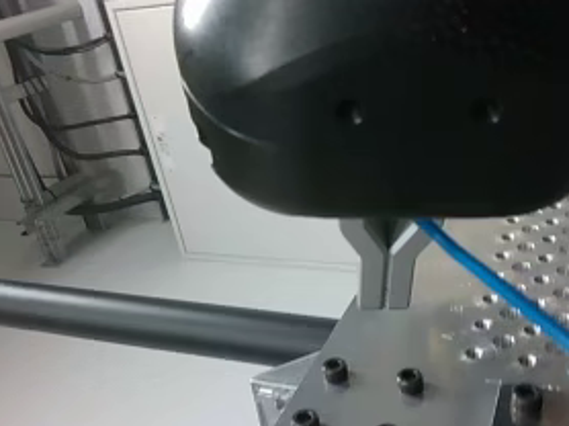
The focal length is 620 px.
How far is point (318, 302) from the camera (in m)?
1.554
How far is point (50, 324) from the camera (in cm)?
37.8
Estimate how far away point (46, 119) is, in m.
1.931
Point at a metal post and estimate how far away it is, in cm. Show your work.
Position in the image: (260, 336)
Endpoints: (111, 341), (116, 294)
Span in the image = sqrt((116 - 111)**2 + (341 - 294)**2) = 47 px
Real span ~ 2.7 cm
Depth = focal length * real span / span in the image = 620 * 2.7 / 47 = 35.6 cm
